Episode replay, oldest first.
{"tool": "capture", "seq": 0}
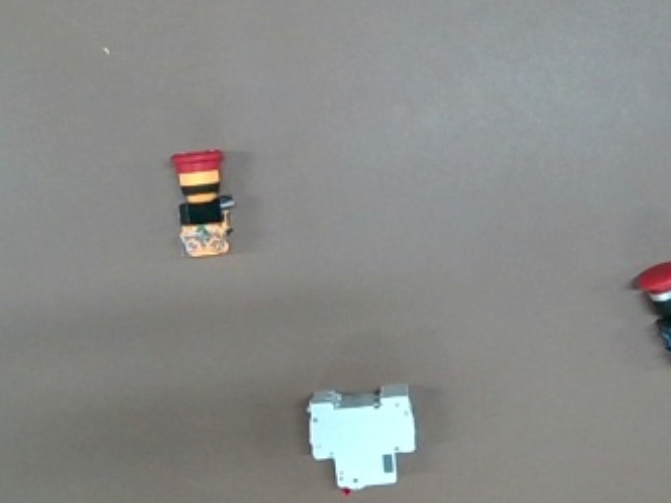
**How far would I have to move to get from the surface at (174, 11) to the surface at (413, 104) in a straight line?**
19.3 cm.

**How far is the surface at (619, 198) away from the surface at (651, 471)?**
21.6 cm.

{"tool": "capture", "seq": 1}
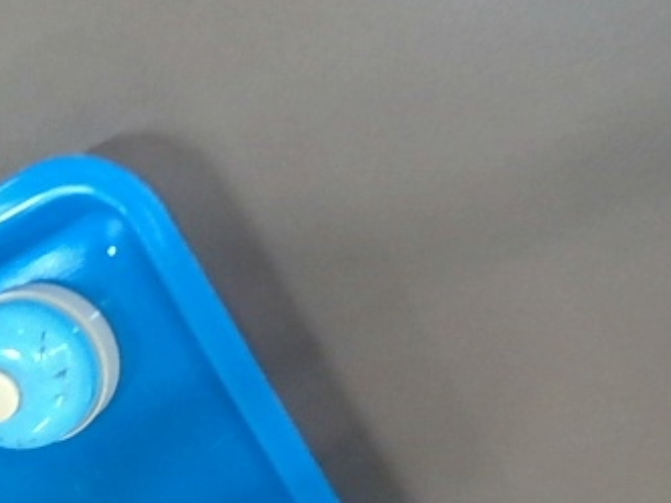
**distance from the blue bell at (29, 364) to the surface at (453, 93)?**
18.6 cm.

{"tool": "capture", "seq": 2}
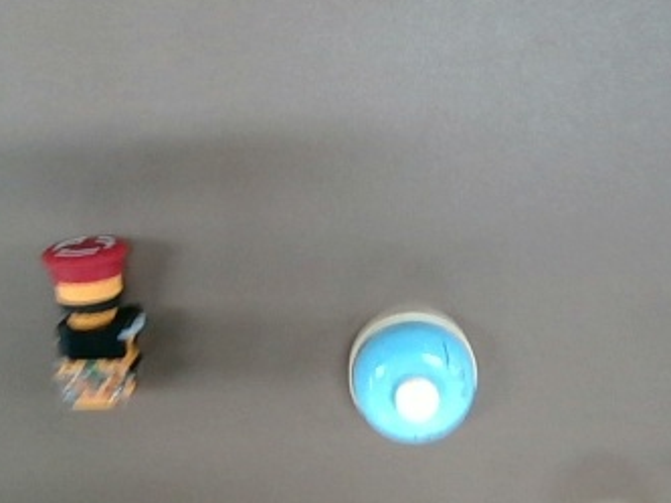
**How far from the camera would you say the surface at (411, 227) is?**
38.4 cm.

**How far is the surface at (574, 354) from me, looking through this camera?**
39.4 cm.

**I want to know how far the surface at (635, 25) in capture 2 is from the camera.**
36.1 cm.

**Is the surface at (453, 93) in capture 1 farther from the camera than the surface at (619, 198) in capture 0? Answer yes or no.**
No.

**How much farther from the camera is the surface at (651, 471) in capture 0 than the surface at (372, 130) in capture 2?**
22.5 cm.

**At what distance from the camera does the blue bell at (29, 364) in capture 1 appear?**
28.8 cm.

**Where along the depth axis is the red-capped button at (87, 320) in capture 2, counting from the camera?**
37.0 cm.

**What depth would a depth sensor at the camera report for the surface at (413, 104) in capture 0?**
58.7 cm.

